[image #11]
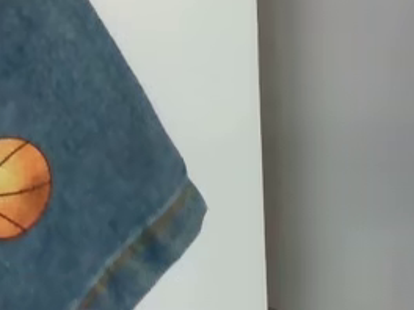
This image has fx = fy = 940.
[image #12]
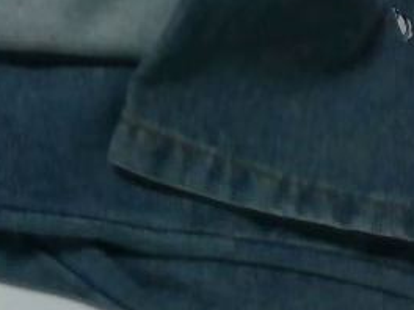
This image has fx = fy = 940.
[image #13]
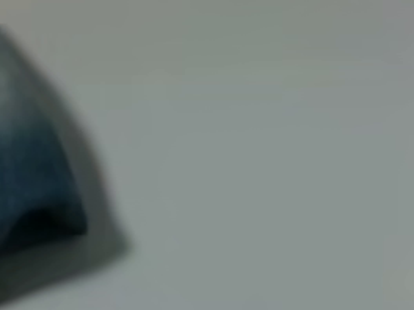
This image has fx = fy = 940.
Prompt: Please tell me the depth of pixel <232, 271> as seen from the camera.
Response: 45.6 centimeters

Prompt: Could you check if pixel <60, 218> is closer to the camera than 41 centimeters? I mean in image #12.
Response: Yes

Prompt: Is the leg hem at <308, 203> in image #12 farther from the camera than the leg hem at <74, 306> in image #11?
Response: Yes

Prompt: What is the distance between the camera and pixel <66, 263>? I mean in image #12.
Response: 32.3 centimeters

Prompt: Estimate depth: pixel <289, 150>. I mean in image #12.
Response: 32.9 centimeters

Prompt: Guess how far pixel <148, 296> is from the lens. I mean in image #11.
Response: 28.0 centimeters

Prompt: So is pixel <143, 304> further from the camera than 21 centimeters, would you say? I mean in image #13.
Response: Yes

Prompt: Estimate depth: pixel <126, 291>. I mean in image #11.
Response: 25.9 centimeters

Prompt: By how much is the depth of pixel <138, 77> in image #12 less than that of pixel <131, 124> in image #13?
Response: 22.6 centimeters

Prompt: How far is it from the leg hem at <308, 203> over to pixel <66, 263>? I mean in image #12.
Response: 8.6 centimeters

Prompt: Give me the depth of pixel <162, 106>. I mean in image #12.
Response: 31.5 centimeters

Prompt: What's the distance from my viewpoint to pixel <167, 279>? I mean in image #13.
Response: 45.5 centimeters

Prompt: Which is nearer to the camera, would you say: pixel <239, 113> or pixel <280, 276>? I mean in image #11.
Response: Pixel <239, 113>

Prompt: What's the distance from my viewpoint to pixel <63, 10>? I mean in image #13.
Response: 62.1 centimeters

